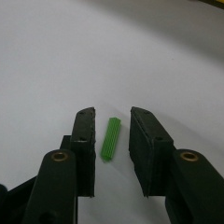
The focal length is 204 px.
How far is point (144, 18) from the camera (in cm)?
16.3
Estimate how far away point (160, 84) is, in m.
0.132
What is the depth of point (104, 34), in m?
0.159
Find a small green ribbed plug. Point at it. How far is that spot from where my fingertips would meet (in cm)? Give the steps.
Where the fingertips would meet: pixel (111, 123), depth ≈ 11.2 cm
Small green ribbed plug: pixel (111, 139), depth ≈ 11.6 cm
Forward = object depth - fingertip depth = 11.6 - 11.2 = 0.4 cm
Right of the fingertips ≈ 0.0 cm
Down from the fingertips ≈ 0.9 cm
Straight-line distance = √(forward² + right² + down²) = √(0.4² + 0.0² + 0.9²) = 1.0 cm
